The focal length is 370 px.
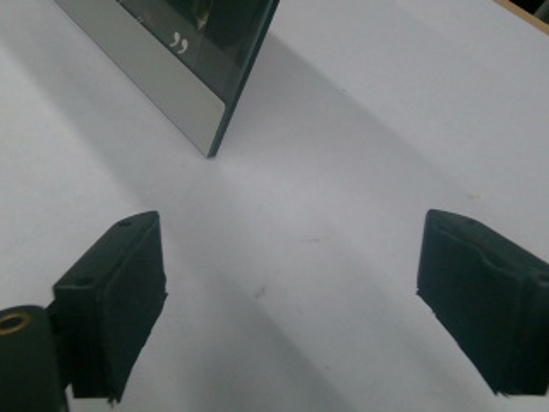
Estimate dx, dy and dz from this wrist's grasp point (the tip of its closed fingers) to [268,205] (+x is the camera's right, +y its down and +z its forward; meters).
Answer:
(-0.007, -0.007, 0.052)

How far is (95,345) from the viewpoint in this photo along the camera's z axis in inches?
2.47

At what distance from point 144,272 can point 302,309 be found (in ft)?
0.250

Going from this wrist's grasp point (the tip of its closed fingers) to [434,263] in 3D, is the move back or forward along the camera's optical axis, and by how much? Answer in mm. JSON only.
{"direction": "back", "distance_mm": 20}

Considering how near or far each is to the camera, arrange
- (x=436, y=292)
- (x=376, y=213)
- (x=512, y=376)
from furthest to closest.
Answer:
(x=376, y=213) > (x=436, y=292) > (x=512, y=376)

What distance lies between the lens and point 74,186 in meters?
0.144

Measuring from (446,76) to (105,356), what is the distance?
10.92 inches

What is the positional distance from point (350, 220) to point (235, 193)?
0.177 feet

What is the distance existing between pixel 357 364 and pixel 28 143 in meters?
0.157

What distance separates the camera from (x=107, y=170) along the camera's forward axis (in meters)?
0.152

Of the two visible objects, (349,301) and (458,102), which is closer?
(349,301)

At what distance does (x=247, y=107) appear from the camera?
7.69 inches

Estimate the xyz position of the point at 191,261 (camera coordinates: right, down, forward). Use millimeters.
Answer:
(-32, 21, 141)

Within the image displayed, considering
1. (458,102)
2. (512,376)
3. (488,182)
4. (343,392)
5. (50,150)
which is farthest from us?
(458,102)

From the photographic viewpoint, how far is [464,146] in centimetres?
22.5

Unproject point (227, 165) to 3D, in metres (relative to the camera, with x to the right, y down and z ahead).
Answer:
(-0.022, -0.019, 0.171)

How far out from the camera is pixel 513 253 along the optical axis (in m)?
0.076

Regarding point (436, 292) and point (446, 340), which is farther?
point (446, 340)

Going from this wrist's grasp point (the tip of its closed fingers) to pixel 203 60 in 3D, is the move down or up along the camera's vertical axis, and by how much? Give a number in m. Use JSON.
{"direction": "up", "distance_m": 0.065}

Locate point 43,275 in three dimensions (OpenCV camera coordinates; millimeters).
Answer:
(-79, 24, 124)

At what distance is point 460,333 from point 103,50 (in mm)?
201

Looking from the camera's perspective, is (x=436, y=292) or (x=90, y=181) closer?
(x=436, y=292)

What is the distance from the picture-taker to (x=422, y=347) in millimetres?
147

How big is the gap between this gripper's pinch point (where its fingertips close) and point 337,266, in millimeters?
53

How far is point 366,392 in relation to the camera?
0.434 feet

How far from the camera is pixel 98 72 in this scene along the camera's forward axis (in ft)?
0.596

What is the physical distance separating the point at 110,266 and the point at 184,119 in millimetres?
113
